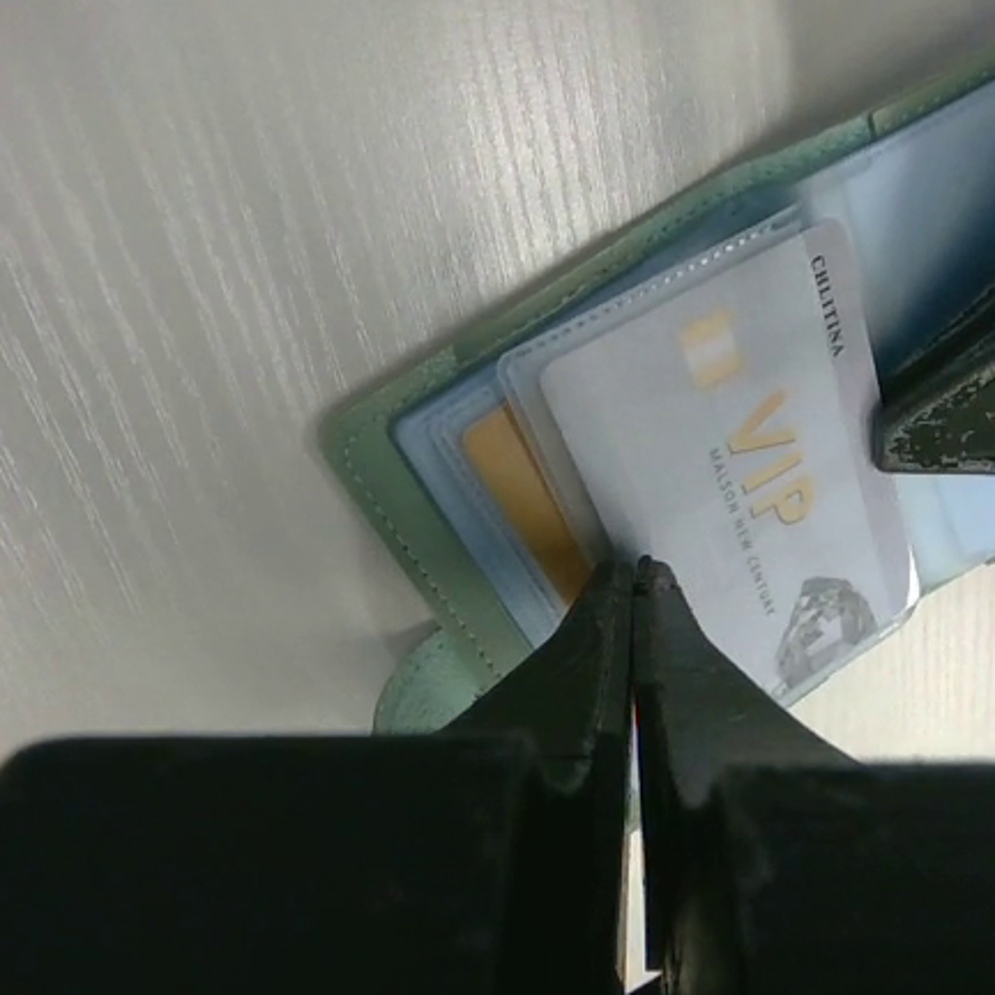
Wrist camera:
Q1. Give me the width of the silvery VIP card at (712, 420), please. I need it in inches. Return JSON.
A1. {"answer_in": 1.9}

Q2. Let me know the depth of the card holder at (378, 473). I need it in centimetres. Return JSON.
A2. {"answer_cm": 13.5}

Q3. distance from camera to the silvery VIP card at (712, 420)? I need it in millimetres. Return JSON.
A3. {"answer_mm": 146}

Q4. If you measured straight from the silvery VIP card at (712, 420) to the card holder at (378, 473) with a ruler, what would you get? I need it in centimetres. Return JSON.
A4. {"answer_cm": 5.3}

